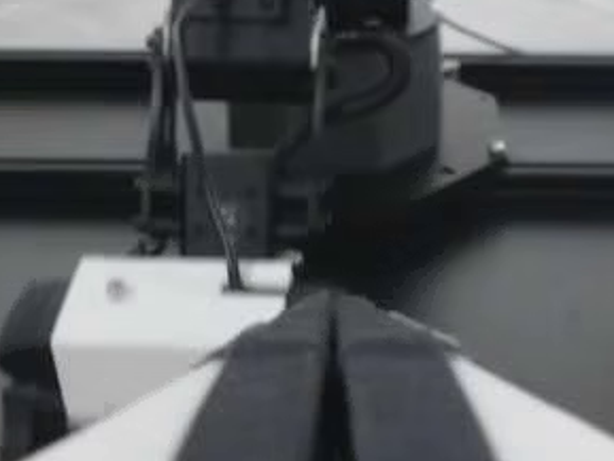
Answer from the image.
- Checking: how far is the point at (x=5, y=60) from my camera right now? [centimeters] Leave out the unit.
= 91.2
- I wonder if the point at (x=485, y=137) is further away from the camera than the point at (x=447, y=287).
= Yes
- i need the depth for the point at (x=330, y=147)
[centimeters] Leave out the unit.
= 73.2
